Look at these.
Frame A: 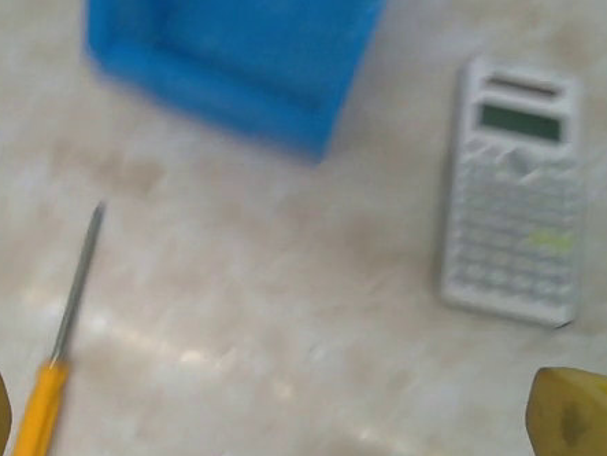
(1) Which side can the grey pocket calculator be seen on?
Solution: right
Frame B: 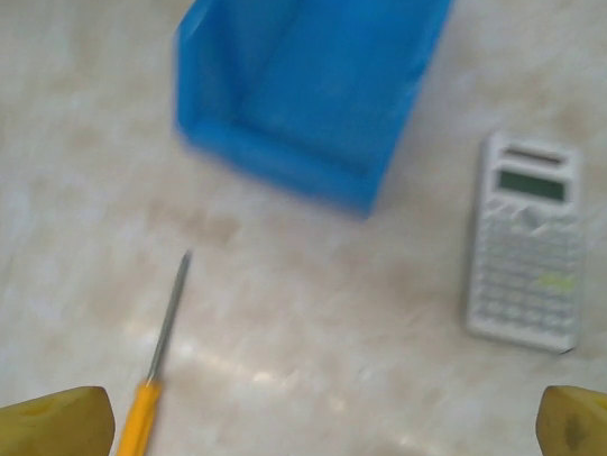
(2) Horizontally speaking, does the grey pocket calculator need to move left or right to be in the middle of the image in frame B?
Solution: left
